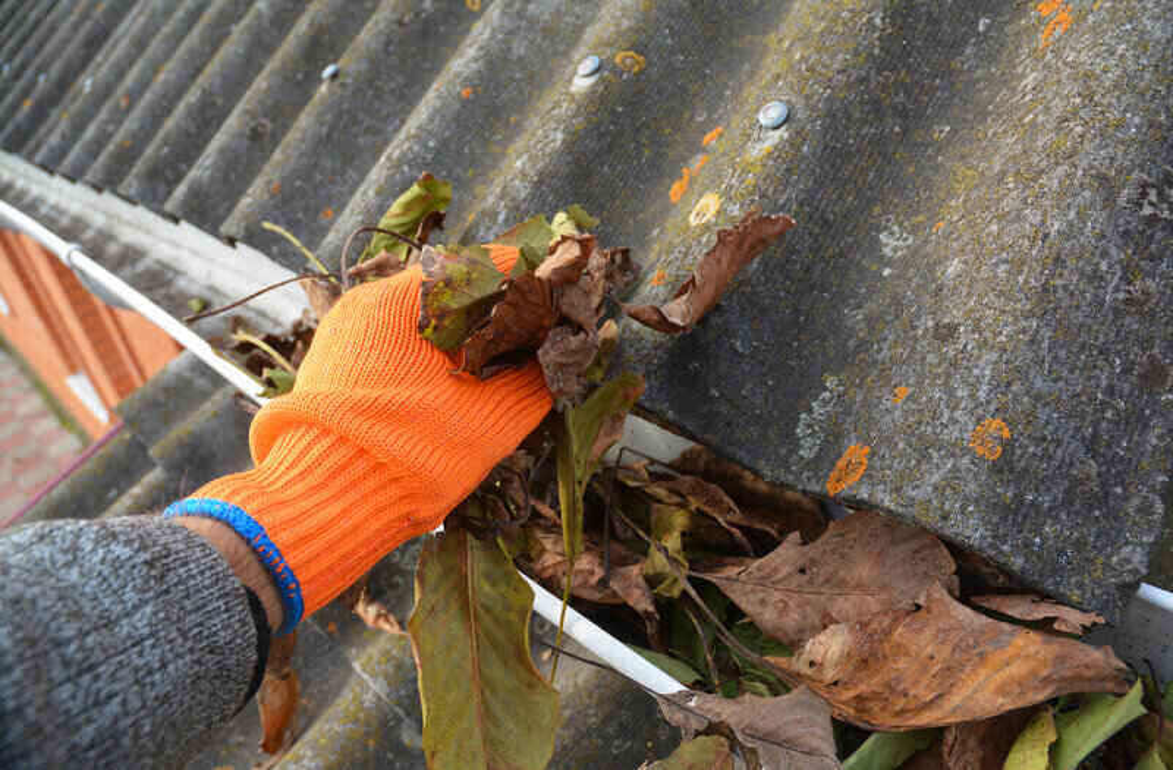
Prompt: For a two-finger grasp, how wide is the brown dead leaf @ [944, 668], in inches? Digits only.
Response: 2.3

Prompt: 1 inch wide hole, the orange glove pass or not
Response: no

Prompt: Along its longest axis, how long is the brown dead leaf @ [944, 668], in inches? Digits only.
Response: 5.8

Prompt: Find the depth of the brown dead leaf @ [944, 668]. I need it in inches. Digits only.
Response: 16.3

